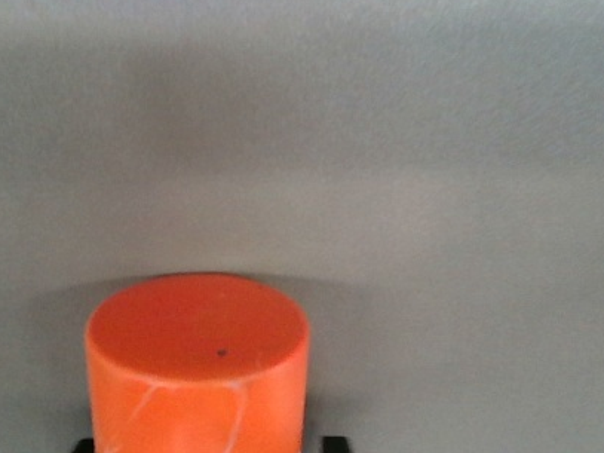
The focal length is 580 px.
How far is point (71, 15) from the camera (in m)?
0.115
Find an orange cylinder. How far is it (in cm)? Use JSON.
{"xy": [198, 427], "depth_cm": 10.3}
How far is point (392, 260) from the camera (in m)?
0.143
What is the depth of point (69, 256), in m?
0.135
